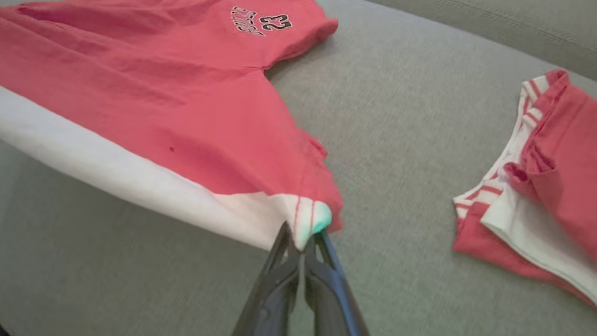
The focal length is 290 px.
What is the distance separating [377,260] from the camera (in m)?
0.188

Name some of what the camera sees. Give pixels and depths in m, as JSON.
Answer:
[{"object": "garment", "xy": [147, 105], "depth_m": 0.228}]

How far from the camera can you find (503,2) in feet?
1.385

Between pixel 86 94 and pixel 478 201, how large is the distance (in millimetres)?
297

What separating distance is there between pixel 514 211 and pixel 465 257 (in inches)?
1.68

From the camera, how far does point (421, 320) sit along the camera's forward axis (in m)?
0.169

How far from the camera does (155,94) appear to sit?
23.6 cm

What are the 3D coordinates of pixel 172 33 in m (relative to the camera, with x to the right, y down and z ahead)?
(-0.130, -0.137, 0.308)

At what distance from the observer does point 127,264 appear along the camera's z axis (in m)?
0.199

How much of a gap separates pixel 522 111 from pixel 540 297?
163 mm

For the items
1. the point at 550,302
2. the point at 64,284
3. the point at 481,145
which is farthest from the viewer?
the point at 481,145

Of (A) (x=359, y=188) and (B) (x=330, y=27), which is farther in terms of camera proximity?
(B) (x=330, y=27)

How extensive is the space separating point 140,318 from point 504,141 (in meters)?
0.311

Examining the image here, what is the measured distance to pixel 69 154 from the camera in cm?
15.8

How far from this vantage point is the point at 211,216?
139mm

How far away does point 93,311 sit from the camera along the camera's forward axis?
0.188 meters

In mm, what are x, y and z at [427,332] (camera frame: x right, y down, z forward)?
(81, 102, 165)

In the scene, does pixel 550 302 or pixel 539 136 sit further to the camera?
pixel 539 136
